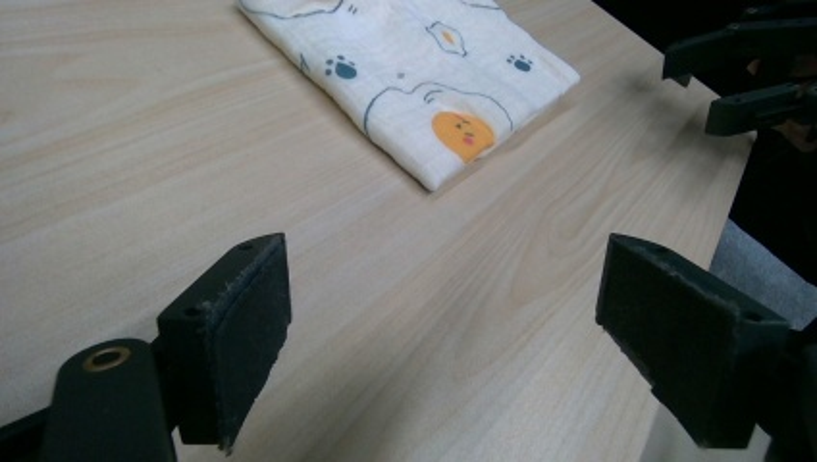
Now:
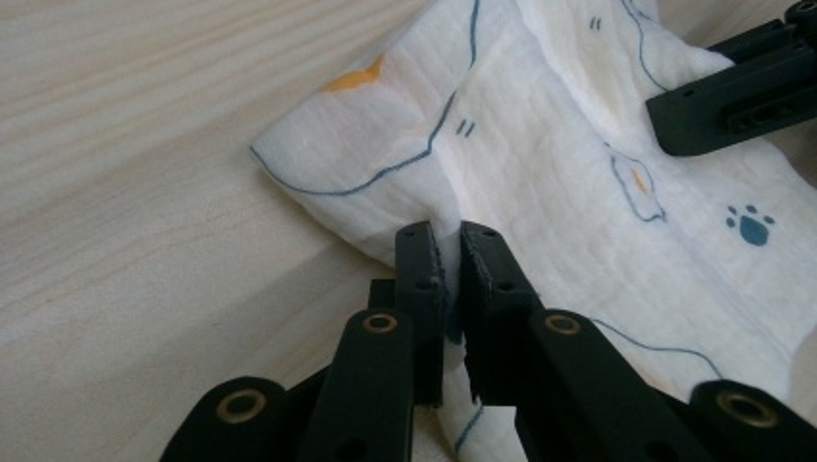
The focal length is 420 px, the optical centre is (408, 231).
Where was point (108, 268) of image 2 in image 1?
[86, 37]
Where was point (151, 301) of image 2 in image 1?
[114, 55]
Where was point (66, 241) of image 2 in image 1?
[58, 22]
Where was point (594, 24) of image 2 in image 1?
out of view
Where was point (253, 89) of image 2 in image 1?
out of view
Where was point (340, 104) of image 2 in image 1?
out of view
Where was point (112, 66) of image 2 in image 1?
out of view
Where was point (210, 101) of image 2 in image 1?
out of view
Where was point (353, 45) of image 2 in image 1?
out of view
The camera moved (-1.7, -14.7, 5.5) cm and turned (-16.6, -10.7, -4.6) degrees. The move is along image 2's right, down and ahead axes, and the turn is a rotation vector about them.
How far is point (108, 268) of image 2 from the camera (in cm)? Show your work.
Match in image 1: (86, 37)
Lens distortion: small
With the camera's turn undone = (86, 37) rotated by (16.6, 10.7, 4.6) degrees = (170, -126)
Disparity in y = -126 - 268 = -394 px
Pixels from centre = -126 - 231 = -357 px
Depth = (focal length * move down - pixels from centre * move ahead) / disparity = (420 * (-14.7) - (-357) * 5.5) / (-394) = (-6174 - (-1963.5)) / (-394) = -4210.5 / (-394) = 10.7 cm
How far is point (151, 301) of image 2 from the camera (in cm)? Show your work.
Match in image 1: (114, 55)
Lens distortion: small
With the camera's turn undone = (114, 55) rotated by (16.6, 10.7, 4.6) degrees = (198, -105)
Disparity in y = -105 - 301 = -406 px
Pixels from centre = -105 - 231 = -336 px
Depth = (focal length * move down - pixels from centre * move ahead) / disparity = (420 * (-14.7) - (-336) * 5.5) / (-406) = (-6174 - (-1848)) / (-406) = -4326 / (-406) = 10.7 cm
